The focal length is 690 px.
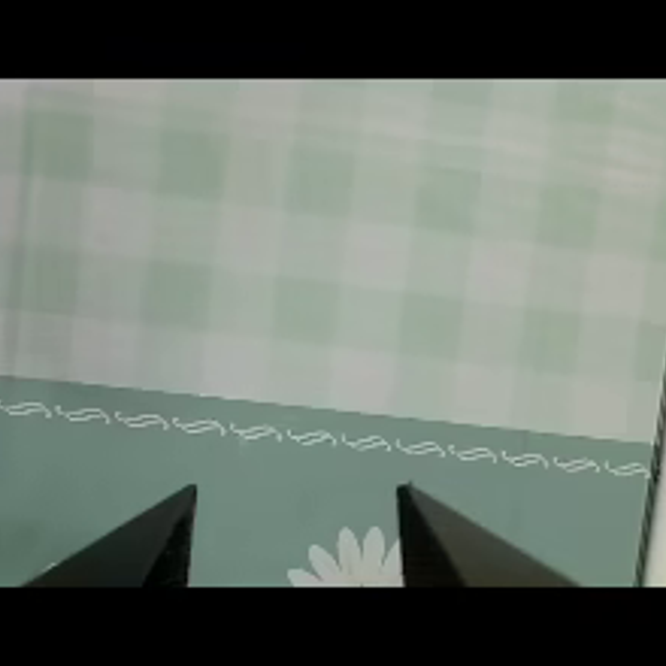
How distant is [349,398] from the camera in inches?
17.66

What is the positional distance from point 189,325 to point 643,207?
31.0 cm

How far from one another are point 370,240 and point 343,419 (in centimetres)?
11.6

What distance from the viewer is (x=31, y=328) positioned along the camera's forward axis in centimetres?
41.8

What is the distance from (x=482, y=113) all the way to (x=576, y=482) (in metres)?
0.251

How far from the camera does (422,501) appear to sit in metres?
0.180

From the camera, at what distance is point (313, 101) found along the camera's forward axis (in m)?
0.445

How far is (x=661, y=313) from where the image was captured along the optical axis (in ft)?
1.588

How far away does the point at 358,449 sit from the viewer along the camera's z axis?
44.8 centimetres

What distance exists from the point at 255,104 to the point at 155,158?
7.1 cm

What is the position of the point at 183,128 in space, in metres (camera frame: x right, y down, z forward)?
(-0.093, -0.126, 0.432)

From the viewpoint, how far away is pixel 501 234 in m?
0.465

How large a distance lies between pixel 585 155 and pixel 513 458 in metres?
0.205

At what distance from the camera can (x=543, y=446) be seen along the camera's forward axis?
1.538 ft

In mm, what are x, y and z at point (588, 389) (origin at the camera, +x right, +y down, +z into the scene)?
(171, 38, 475)

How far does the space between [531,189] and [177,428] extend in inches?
10.90

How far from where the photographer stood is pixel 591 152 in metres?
0.475

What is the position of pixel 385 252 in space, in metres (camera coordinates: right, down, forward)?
(0.034, -0.051, 0.453)
